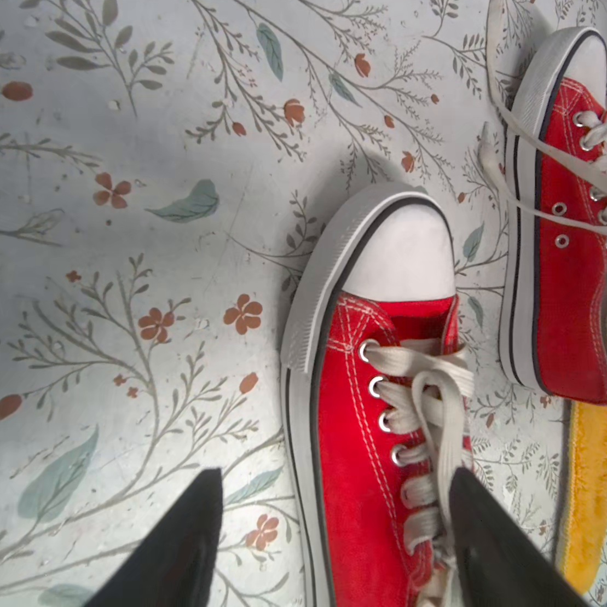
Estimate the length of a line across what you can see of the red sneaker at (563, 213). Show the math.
Actual size: about 23.2 cm
Edge pixels: (547, 39), (582, 400)
Apparent size = sqrt((582 - 547)^2 + (400 - 39)^2) = 363 px
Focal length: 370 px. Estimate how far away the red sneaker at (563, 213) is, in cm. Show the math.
Depth = focal length * actual size / apparent size = 370 * 23.2 / 363 = 23.6 cm
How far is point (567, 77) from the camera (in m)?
0.249
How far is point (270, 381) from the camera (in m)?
0.172
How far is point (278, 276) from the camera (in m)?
0.174
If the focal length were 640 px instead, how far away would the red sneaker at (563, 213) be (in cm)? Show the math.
Depth = focal length * actual size / apparent size = 640 * 23.2 / 363 = 40.9 cm
